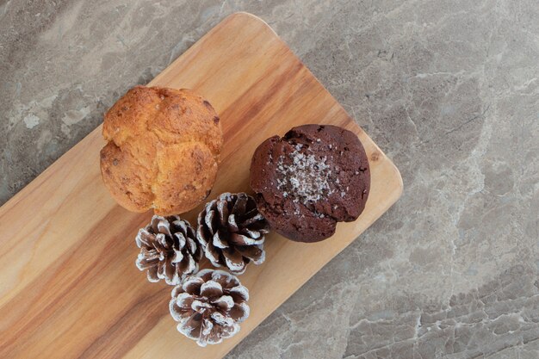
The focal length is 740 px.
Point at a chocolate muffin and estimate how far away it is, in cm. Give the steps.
Position in the image: (310, 181)
Endpoints: (258, 209), (364, 150)
Size in the image = sqrt((364 - 258)**2 + (209 - 150)**2) = 121 px
Actual size ~ 7.1 cm
Distance = focal length * actual size / size in the image = 740 * 7.1 / 121 = 43.4 cm
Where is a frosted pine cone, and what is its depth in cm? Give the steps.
Position in the image: (232, 232)
Endpoints: (224, 193), (241, 273)
Size in the image = sqrt((241 - 224)**2 + (273 - 193)**2) = 82 px
Actual size ~ 5.0 cm
Distance = focal length * actual size / size in the image = 740 * 5.0 / 82 = 45.1 cm
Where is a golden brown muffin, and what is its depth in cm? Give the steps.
Position in the image: (161, 150)
Endpoints: (149, 208), (173, 89)
Size in the image = sqrt((173 - 149)**2 + (208 - 89)**2) = 121 px
Actual size ~ 6.9 cm
Distance = focal length * actual size / size in the image = 740 * 6.9 / 121 = 42.2 cm
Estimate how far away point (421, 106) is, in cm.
52.1
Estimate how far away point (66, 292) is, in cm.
48.2
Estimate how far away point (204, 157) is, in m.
0.43
